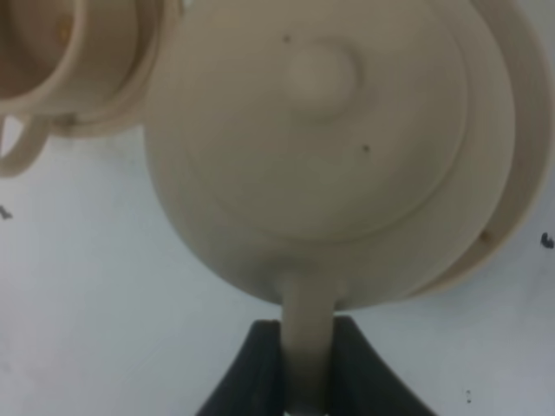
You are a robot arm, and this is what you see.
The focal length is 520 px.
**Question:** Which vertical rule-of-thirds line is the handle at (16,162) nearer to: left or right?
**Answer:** left

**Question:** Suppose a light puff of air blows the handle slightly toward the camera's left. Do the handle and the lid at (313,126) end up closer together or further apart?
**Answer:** further apart

